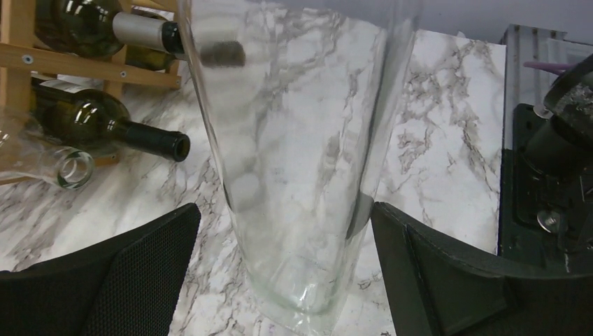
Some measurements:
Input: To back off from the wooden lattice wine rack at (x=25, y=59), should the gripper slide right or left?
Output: right
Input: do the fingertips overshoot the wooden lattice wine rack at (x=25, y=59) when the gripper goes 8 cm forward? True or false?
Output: false
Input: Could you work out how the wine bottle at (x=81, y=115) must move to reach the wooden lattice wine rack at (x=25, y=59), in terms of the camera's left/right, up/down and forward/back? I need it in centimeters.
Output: left by 2.0; up by 4.1; back by 4.0
